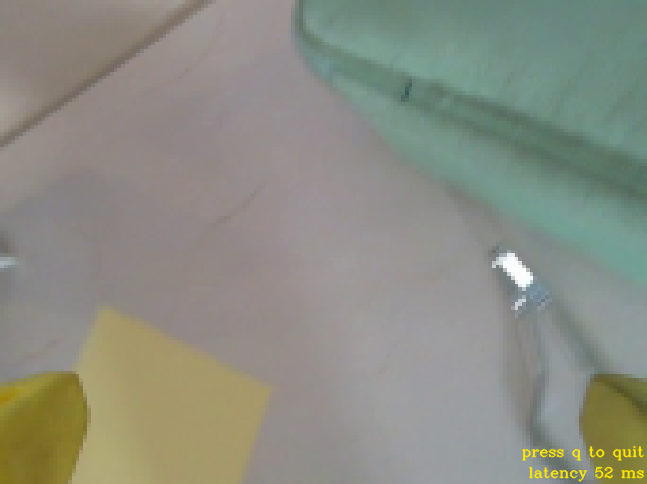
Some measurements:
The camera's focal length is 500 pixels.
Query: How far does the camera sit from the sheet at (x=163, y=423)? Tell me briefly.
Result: The sheet at (x=163, y=423) sits about 33.0 cm away.
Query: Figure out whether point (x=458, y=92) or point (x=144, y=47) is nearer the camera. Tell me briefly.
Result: Going with point (x=458, y=92).
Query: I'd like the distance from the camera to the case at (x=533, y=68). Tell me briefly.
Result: It's 14.8 cm away.
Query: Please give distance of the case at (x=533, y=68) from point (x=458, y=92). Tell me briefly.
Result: About 2.4 cm apart.
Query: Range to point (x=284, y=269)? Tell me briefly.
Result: Close to 30.9 cm.
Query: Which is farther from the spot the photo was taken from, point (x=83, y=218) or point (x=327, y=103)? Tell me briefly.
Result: Point (x=83, y=218) is deeper.
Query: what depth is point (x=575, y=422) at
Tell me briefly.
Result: 19.8 cm from the camera.
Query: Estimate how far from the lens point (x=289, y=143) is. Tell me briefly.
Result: Roughly 33.9 cm.
